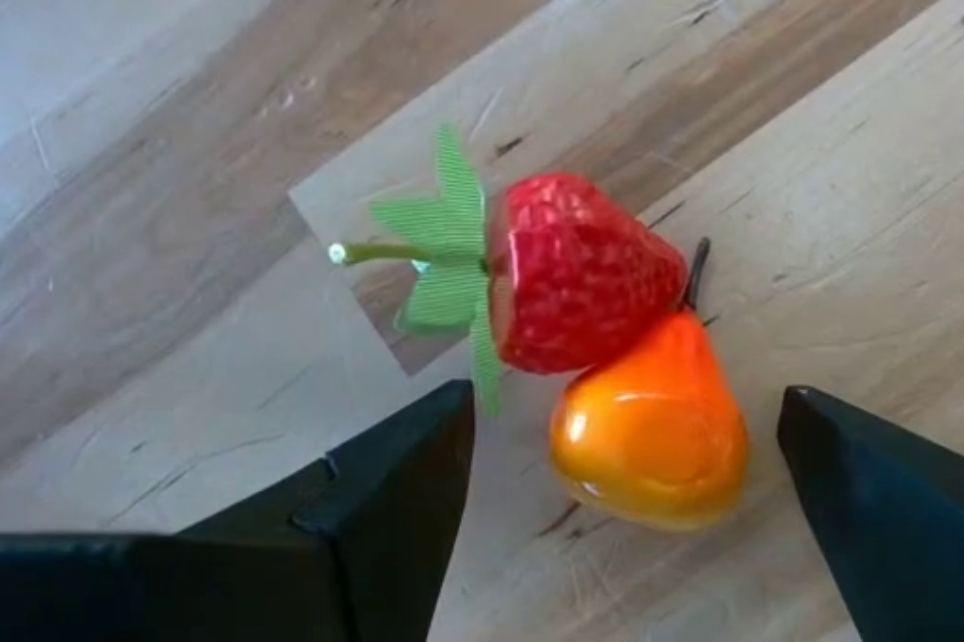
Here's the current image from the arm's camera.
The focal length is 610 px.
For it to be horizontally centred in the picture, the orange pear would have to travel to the left.
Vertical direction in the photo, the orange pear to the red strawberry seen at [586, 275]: up.
